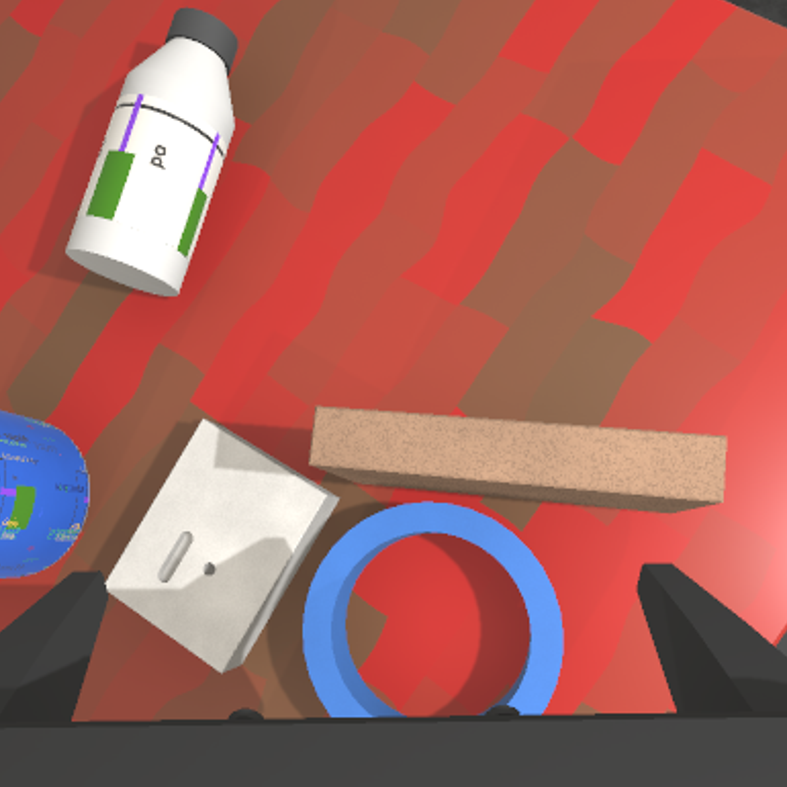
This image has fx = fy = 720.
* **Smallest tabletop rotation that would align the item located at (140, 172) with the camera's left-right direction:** 73 deg
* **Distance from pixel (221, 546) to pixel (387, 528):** 0.07 metres
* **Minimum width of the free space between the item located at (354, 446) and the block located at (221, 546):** 0.01 metres
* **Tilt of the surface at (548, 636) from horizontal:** 0 deg
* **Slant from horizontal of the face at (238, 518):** 0 deg
